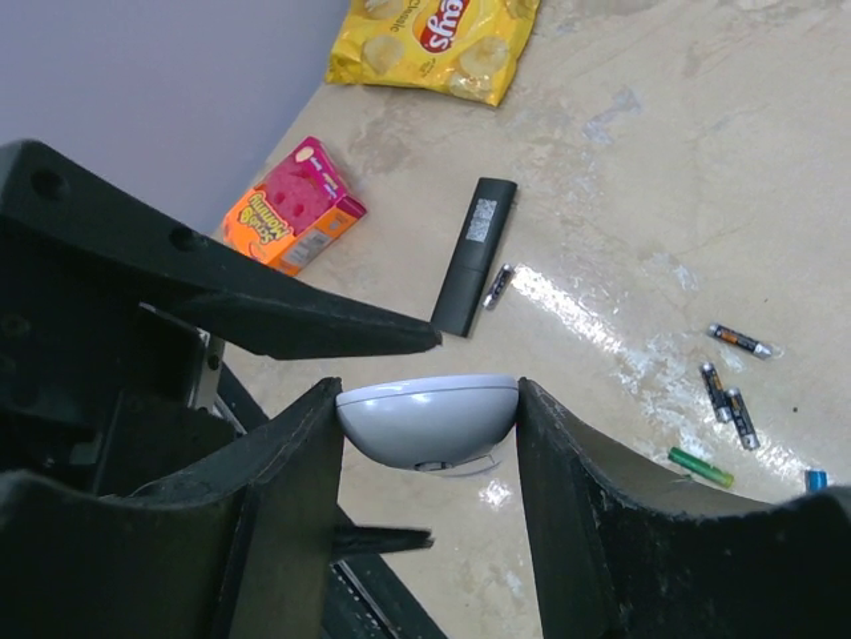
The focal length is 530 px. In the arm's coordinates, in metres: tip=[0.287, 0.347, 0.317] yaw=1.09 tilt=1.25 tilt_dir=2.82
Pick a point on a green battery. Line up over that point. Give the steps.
Green battery: pixel (681, 458)
Going straight down, the gripper lands at: (431, 390)
Gap right in the picture ≈ 0.060 m
Gap up in the picture ≈ 0.002 m
Picture right, in the arm's axes = (cos(yaw), sin(yaw)) = (cos(1.09), sin(1.09)) = (0.462, 0.887)
Picture up, in the arm's axes = (-sin(yaw), cos(yaw)) = (-0.887, 0.462)
Move = gap right * picture right + gap up * picture up = 0.060 * (0.462, 0.887) + 0.002 * (-0.887, 0.462) = (0.026, 0.054) m
New position = tip + move = (0.287, 0.347) + (0.026, 0.054) = (0.313, 0.401) m
Distance to move = sqrt(0.026^2 + 0.054^2) = 0.060 m
Lined up before the move (within 0.02 m)? 0.060 >= 0.02, so no
